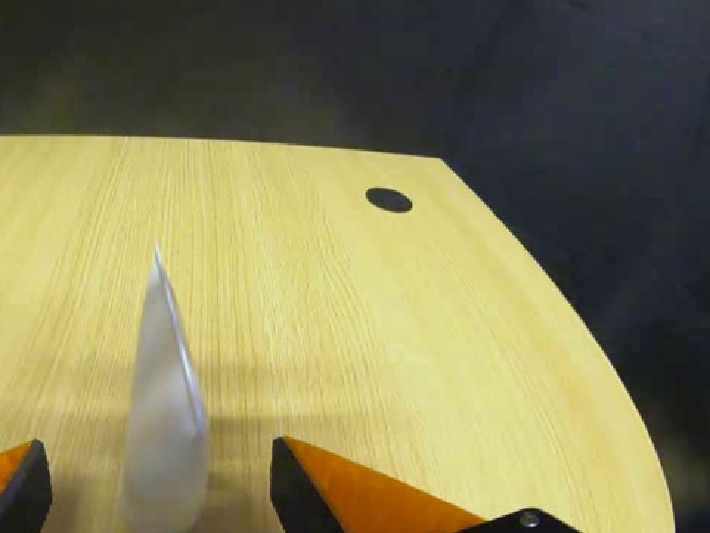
- Depth of point (446, 146) from the viewer (centimetres)?
- 67.9 cm
- What's the distance to the wooden tabletop at pixel (27, 293) from the camera position (centimetres)?
- 29.5 cm
- Compute the depth of point (9, 132) in camera coordinates. In centimetres, please.
- 45.8 cm
- What distance separates point (214, 126) from the camera (centimetres)?
- 55.2 cm
- When you look at this photo, can you tell me which of the two, point (73, 499) or point (269, 228), is positioned farther away from the camera that took it?
- point (269, 228)
- What's the distance from my viewpoint to point (502, 136) (centimetres)?
- 67.5 cm
